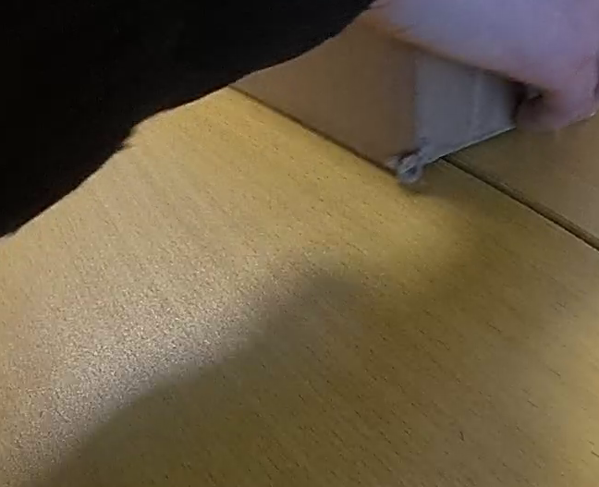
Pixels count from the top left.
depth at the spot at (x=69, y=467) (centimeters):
13.5
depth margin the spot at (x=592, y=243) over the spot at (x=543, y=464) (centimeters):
5.8
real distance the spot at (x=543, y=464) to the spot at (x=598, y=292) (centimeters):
6.5
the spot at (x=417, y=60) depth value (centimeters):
17.2
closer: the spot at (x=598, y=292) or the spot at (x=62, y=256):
spot at (x=598, y=292)
